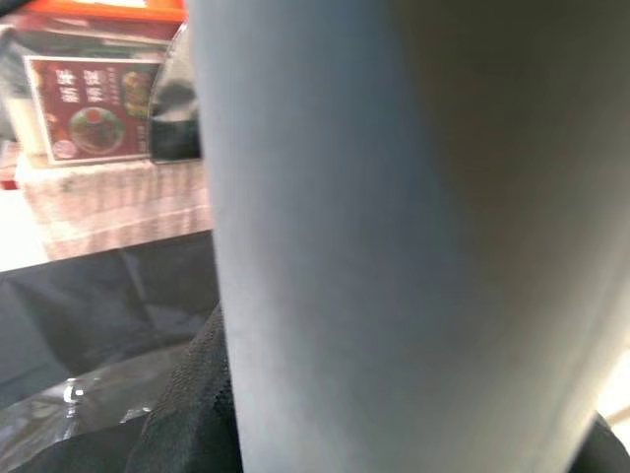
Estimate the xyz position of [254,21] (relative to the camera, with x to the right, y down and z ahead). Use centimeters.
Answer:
(-0.7, -2.5, 4.8)

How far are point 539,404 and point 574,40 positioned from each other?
51 mm

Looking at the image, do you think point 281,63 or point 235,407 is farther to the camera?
point 235,407

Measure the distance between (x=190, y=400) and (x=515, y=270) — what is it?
0.054 metres

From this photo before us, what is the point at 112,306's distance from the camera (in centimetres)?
38.9

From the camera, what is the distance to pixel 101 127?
526mm

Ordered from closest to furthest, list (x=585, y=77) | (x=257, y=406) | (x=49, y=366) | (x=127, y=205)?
(x=585, y=77) < (x=257, y=406) < (x=49, y=366) < (x=127, y=205)

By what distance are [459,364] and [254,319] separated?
3.1 centimetres

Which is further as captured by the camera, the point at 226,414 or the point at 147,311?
the point at 147,311

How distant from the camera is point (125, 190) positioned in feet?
1.836

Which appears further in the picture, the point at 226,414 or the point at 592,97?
the point at 226,414

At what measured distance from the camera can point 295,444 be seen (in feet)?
0.216

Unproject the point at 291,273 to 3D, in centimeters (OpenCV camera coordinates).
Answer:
(-0.3, 0.6, 5.6)

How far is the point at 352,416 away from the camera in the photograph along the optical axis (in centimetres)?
6.0

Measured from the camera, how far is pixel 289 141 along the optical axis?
0.167ft

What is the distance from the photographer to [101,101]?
0.513 m

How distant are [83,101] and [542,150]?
583 millimetres

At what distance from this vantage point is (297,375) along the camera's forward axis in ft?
0.199

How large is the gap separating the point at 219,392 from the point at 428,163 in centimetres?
5.1

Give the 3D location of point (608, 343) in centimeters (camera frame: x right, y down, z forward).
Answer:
(4.6, 1.8, 6.2)

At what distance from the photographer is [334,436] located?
6.2 cm

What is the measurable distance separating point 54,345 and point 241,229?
36.5 cm

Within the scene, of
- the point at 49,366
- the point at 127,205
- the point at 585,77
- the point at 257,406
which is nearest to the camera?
the point at 585,77
